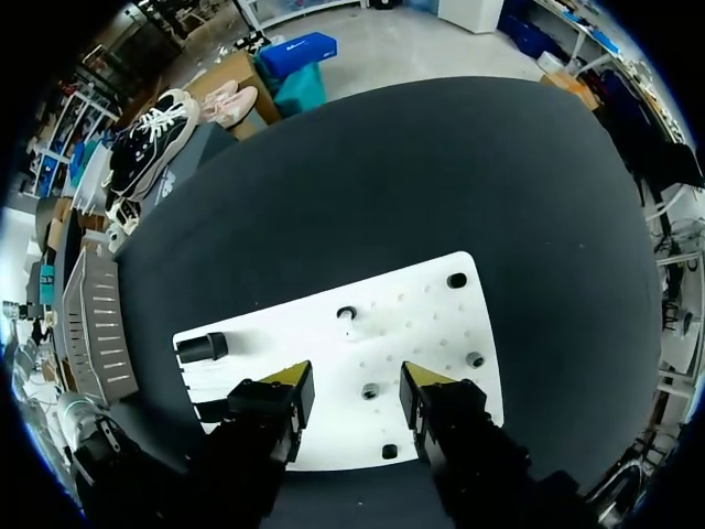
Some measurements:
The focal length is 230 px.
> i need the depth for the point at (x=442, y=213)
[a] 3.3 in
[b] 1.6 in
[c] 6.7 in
[c]
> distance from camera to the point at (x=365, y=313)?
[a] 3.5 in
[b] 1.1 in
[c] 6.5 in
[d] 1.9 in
[c]
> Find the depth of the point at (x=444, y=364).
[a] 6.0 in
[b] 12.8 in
[a]
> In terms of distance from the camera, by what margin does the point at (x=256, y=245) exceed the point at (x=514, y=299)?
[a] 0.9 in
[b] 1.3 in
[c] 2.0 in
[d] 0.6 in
[b]
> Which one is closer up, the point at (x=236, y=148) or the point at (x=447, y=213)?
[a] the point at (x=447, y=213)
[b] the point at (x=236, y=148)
[a]
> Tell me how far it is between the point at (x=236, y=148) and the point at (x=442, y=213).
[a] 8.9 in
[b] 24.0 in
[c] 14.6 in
[a]
